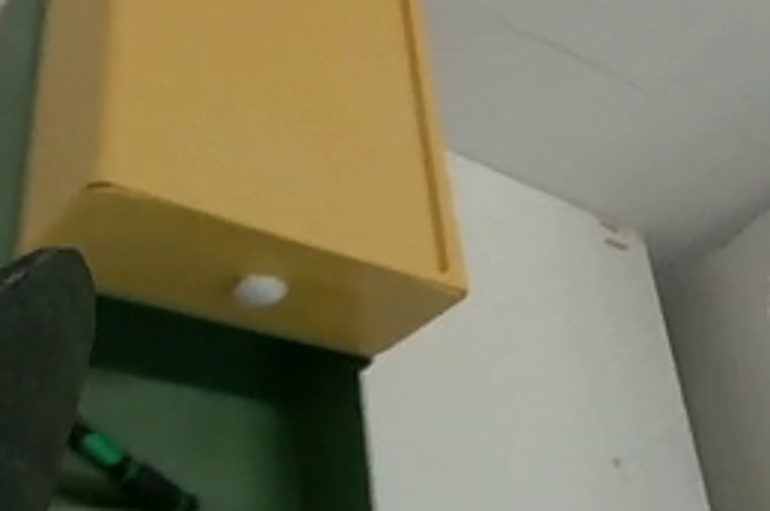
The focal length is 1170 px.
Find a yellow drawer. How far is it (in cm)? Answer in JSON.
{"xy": [239, 126], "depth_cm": 50.3}
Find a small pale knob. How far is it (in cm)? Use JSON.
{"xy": [260, 289], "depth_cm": 50.2}
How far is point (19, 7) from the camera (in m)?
0.577
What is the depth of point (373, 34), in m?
0.615
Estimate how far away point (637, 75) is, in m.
0.962
